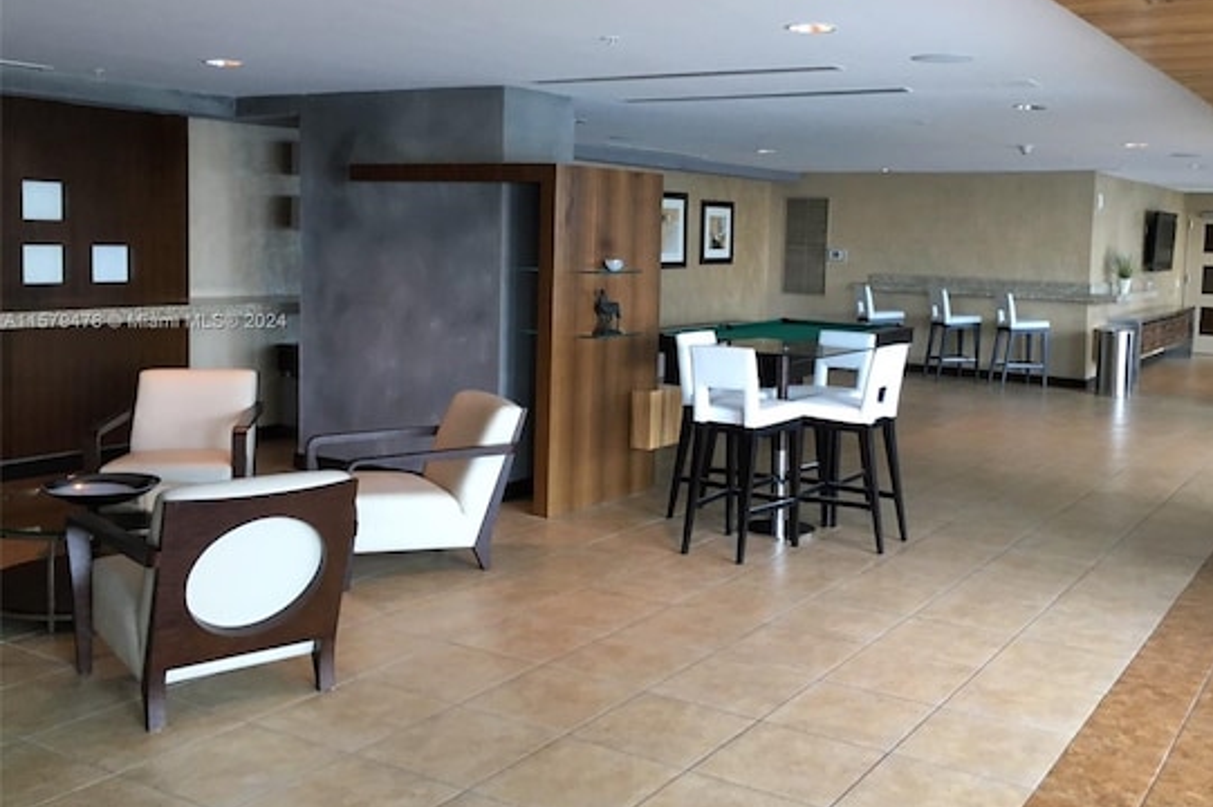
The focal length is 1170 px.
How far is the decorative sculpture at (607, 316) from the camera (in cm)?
660.9
